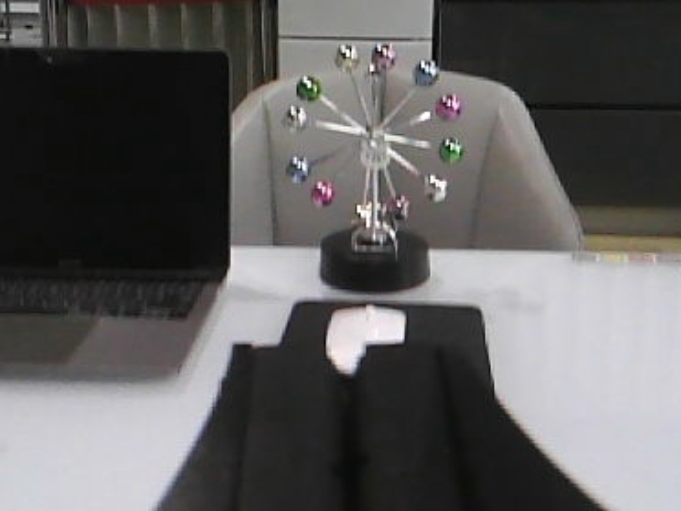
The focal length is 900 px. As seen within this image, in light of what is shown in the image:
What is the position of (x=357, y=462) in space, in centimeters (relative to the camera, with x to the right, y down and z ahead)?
(0.2, 2.2, 9.9)

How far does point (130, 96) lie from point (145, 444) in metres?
0.369

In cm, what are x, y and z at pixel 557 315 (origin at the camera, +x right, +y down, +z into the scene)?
(18.4, 5.0, 77.7)

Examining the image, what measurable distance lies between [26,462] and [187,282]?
11.15 inches

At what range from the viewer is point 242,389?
107 millimetres

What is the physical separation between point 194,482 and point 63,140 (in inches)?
31.42

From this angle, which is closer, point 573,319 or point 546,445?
point 546,445

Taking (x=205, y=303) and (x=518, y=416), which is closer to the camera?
(x=518, y=416)

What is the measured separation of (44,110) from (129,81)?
0.279ft

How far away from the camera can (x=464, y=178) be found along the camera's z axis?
1039mm

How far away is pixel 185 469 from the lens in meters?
0.094

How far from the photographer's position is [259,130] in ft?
3.490

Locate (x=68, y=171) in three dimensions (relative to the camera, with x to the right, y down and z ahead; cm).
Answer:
(-25.6, -7.9, 84.5)

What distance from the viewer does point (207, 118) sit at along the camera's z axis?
2.718ft

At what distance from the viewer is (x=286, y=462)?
0.307 feet

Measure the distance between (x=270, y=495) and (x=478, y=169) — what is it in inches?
38.29

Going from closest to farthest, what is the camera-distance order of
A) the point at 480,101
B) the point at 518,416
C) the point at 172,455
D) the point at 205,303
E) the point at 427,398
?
the point at 427,398 → the point at 172,455 → the point at 518,416 → the point at 205,303 → the point at 480,101

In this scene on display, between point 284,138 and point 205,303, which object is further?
point 284,138

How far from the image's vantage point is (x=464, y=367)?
4.47 inches

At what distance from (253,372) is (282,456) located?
1.7cm

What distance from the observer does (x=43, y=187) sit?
0.849m

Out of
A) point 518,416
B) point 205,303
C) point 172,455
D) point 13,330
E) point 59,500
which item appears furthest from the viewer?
point 205,303

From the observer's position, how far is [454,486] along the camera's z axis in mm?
94
